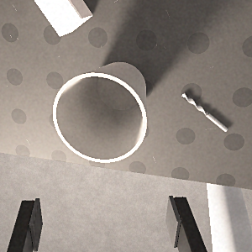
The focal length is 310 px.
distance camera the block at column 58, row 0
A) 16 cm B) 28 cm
B
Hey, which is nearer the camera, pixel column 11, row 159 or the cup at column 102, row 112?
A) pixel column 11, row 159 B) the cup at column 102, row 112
B
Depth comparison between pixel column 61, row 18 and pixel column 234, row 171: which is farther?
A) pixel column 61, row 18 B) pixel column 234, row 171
B
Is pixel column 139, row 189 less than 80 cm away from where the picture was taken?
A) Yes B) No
B
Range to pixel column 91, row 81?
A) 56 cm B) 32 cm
B
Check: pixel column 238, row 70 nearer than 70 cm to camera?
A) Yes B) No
A
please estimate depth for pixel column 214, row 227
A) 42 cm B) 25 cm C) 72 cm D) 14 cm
C
